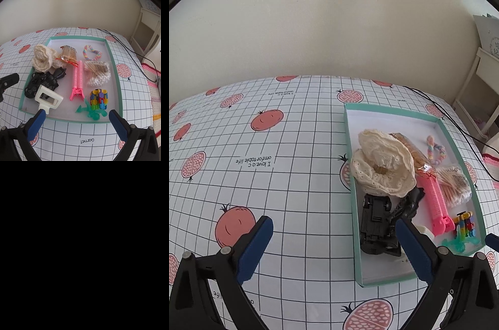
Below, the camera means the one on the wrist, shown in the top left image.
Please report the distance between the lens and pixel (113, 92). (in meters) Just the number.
0.180
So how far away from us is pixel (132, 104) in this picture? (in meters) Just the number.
0.166
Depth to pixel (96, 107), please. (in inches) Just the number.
5.5
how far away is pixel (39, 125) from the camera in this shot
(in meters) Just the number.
0.074
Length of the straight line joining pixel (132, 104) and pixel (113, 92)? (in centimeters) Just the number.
7.1
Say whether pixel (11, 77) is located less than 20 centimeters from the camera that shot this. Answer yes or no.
Yes.
